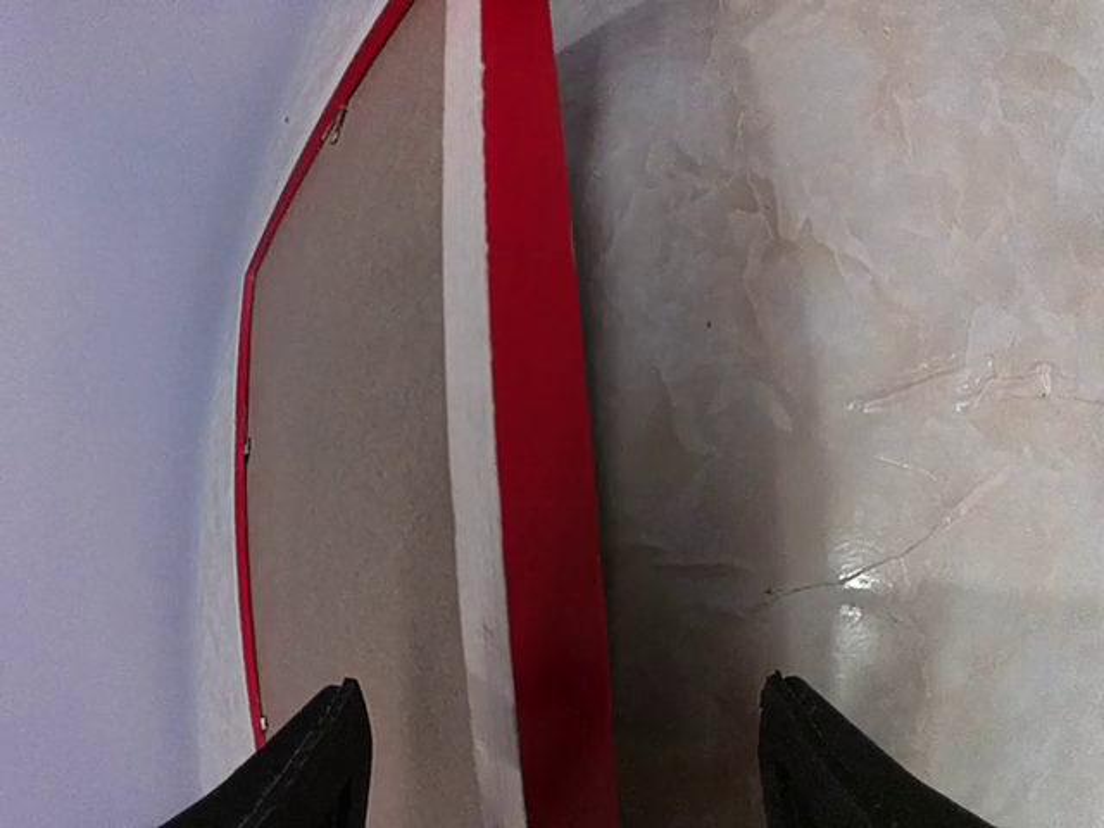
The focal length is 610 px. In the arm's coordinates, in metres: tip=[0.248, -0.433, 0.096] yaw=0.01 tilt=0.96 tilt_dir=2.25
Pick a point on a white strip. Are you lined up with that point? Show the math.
White strip: pixel (485, 651)
Going straight down, the gripper lands at: (581, 710)
Error right in the image: about -0.009 m
Error up in the image: about 0.012 m
Image right, in the arm's axes = (cos(yaw), sin(yaw)) = (cos(0.01), sin(0.01)) = (1.000, 0.010)
Image up, in the arm's axes = (-sin(yaw), cos(yaw)) = (-0.010, 1.000)
Move = error right * image right + error up * image up = -0.009 * (1.000, 0.010) + 0.012 * (-0.010, 1.000) = (-0.009, 0.012) m
New position = tip + move = (0.248, -0.433) + (-0.009, 0.012) = (0.239, -0.421) m
Length of the move = sqrt((-0.009)^2 + 0.012^2) = 0.015 m
Lined up (within 0.02 m)? 0.015 < 0.02, so yes
